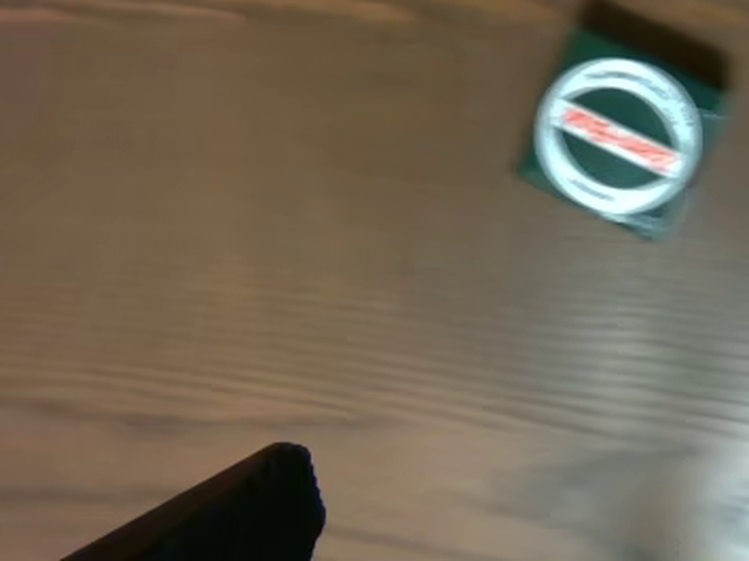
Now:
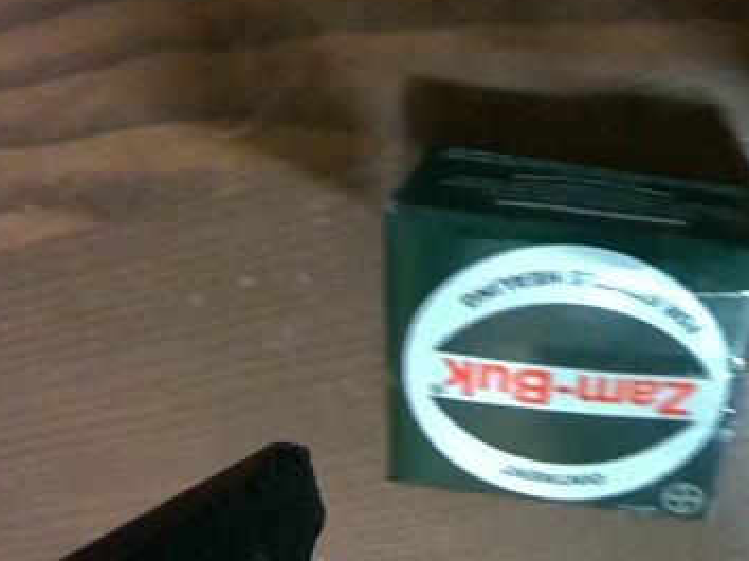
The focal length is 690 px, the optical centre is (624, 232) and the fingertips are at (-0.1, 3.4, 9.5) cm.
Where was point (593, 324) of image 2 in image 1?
[638, 107]
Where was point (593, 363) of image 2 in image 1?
[631, 128]
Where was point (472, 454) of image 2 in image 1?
[559, 166]
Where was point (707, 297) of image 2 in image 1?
[692, 108]
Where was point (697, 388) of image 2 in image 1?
[676, 158]
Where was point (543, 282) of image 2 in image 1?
[624, 78]
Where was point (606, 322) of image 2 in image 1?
[645, 107]
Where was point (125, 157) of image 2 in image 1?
out of view
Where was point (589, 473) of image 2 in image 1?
[608, 194]
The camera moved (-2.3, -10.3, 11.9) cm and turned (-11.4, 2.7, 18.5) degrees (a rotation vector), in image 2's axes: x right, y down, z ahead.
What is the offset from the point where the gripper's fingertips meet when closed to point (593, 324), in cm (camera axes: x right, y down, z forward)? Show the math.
In image 1: (638, 107)
Lens distortion: small
Without the rotation = (638, 107) rotated by (11.4, -2.7, -18.5) degrees = (540, -32)
Shift in y = -32 - 324 = -356 px
Pixels from centre = -32 - 232 = -264 px
Depth = (focal length · move down - pixels from centre · move ahead) / shift = (690 · (-10.3) - (-264) · 11.9) / (-356) = (-7107 - (-3141.6)) / (-356) = -3965.4 / (-356) = 11.1 cm
Right of the camera = (x - centre x) · depth / focal length = (593 - 624) · 11.1 / 690 = -0.5 cm
Down from the camera = (y - centre y) · depth / focal length = (324 - 232) · 11.1 / 690 = 1.5 cm
From the fingertips = (right, down, depth) - fingertips = (-0.5, 1.5, 11.1) - (-0.1, 3.4, 9.5) = (-0.4, -1.9, 1.6) cm
Is that point where the fingertips would close? no
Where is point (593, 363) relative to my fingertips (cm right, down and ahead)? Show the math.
In image 1: (631, 128)
Lens distortion: small
Without the rotation = (631, 128) rotated by (11.4, -2.7, -18.5) degrees = (540, -8)
Shift in y = -8 - 363 = -371 px
Pixels from centre = -8 - 232 = -240 px
Depth = (focal length · move down - pixels from centre · move ahead) / shift = (690 · (-10.3) - (-240) · 11.9) / (-371) = (-7107 - (-2856)) / (-371) = -4251 / (-371) = 11.5 cm
Right of the camera = (x - centre x) · depth / focal length = (593 - 624) · 11.5 / 690 = -0.5 cm
Down from the camera = (y - centre y) · depth / focal length = (363 - 232) · 11.5 / 690 = 2.2 cm
From the fingertips = (right, down, depth) - fingertips = (-0.5, 2.2, 11.5) - (-0.1, 3.4, 9.5) = (-0.4, -1.2, 2.0) cm
Is that point where the fingertips would close? no
